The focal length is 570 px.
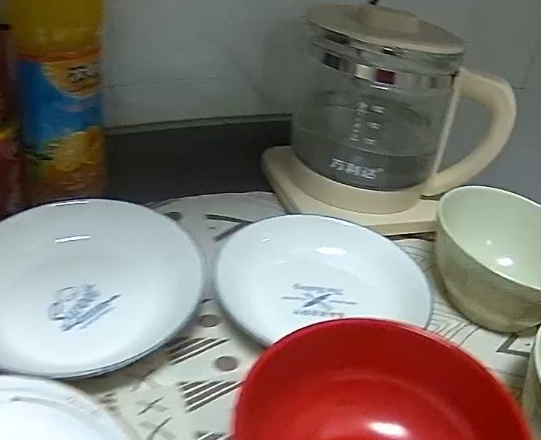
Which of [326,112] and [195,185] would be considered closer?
[326,112]

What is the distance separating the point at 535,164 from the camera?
2.998 feet

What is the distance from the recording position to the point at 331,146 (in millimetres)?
524

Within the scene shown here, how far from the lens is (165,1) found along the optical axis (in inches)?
21.74

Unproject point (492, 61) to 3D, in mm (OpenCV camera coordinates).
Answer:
(312, -239, 752)

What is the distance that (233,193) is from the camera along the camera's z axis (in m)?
0.589

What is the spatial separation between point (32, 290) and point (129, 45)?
0.276m

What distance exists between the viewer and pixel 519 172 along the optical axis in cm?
91.0

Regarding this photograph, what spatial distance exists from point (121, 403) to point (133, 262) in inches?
5.49

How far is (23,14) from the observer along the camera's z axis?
0.429 metres

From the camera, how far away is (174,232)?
0.472m

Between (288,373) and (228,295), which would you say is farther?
(228,295)

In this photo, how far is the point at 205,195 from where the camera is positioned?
58.5 centimetres

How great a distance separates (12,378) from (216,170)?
1.132 ft

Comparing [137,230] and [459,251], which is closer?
[459,251]

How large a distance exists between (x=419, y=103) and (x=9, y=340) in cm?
40.0

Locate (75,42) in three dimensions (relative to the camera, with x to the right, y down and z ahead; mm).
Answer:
(-165, -159, 455)

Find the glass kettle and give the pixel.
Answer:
(378, 116)
